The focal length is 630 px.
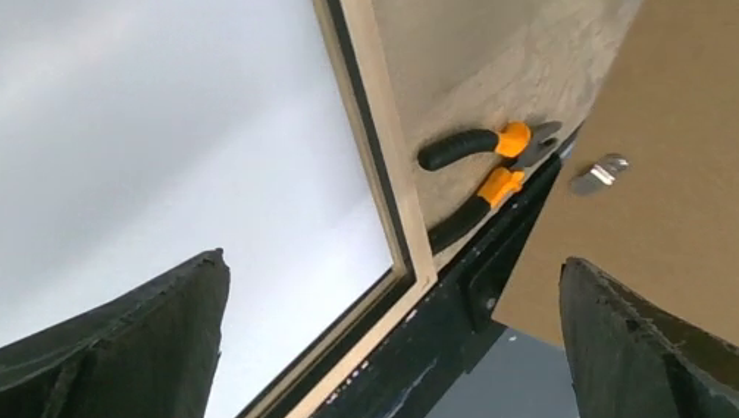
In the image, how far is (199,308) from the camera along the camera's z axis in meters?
0.130

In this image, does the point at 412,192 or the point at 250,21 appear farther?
the point at 412,192

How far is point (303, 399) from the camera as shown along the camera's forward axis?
0.346 meters

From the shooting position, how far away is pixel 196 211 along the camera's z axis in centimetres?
25.1

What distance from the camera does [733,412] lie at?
0.213 feet

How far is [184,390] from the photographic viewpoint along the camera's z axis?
4.91 inches

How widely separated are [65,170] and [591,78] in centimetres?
36.9

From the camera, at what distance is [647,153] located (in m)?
0.209

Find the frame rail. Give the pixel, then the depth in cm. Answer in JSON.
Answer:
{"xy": [362, 85], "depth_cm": 27.1}

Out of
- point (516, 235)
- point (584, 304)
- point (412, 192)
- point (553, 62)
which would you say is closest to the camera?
point (584, 304)

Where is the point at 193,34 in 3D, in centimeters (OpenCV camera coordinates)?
(-6.0, -6.0, 21.7)

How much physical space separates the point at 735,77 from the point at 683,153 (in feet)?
0.098

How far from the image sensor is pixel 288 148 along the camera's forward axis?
271mm

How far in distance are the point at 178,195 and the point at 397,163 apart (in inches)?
4.35

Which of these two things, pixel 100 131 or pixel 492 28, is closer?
pixel 100 131

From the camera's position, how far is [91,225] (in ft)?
0.732

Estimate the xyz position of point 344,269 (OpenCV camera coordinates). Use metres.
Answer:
(-0.012, 0.031, 0.335)

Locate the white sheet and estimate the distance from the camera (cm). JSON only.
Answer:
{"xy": [60, 27], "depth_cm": 18.8}

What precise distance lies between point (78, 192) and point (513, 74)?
25.4 centimetres
